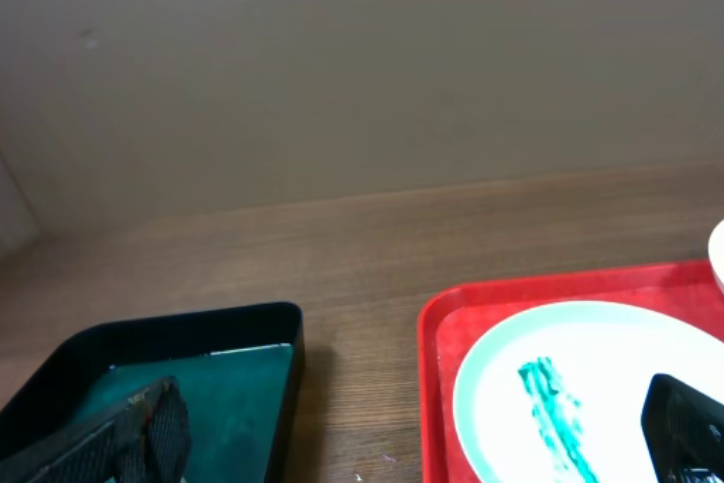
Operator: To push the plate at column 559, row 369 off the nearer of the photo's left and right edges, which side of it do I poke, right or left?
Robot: Left.
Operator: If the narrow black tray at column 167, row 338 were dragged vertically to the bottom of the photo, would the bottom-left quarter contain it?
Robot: Yes.
